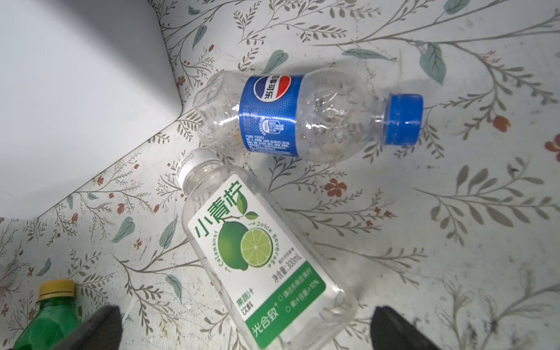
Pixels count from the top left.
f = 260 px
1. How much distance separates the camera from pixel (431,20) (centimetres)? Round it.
Approx. 22 centimetres.
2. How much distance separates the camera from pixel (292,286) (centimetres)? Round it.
Approx. 15 centimetres.
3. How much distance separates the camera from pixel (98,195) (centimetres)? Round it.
Approx. 28 centimetres.
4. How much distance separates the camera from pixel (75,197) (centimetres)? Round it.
Approx. 29 centimetres.
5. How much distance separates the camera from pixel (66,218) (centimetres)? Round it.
Approx. 29 centimetres.
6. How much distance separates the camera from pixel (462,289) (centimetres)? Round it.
Approx. 16 centimetres.
